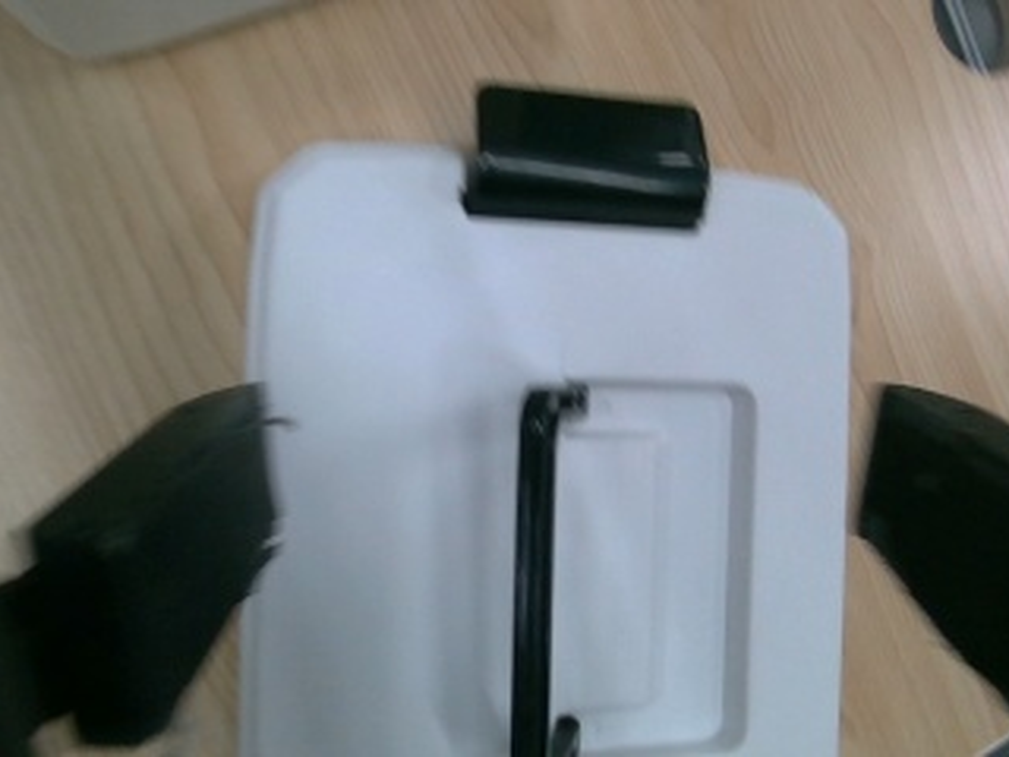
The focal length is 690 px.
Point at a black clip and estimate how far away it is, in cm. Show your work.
Position in the image: (588, 156)
Opposite edges: (477, 149), (707, 166)
Apparent span = √((707 − 477)² + (166 − 149)²) = 231 px
Actual span ≈ 6.4 cm
Distance from the camera = focal length × actual span ÷ apparent span = 690 × 6.4 ÷ 231 = 19.1 cm
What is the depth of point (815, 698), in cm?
22.2
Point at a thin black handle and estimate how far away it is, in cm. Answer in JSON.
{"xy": [531, 569], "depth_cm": 18.3}
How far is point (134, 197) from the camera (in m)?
0.196
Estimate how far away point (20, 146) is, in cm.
19.1
